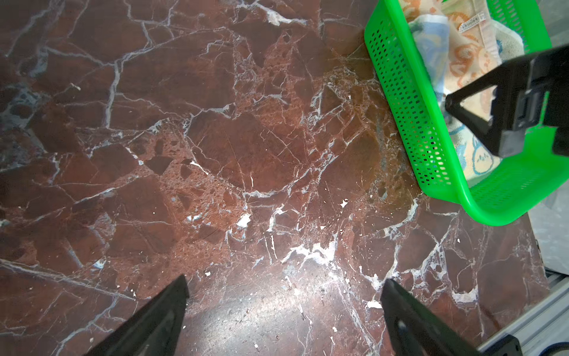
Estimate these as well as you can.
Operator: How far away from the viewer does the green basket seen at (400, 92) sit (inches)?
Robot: 11.9 inches
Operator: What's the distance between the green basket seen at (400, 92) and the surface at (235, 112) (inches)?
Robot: 9.8 inches
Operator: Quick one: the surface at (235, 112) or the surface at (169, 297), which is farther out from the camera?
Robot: the surface at (235, 112)
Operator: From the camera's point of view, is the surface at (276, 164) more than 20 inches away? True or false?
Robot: false
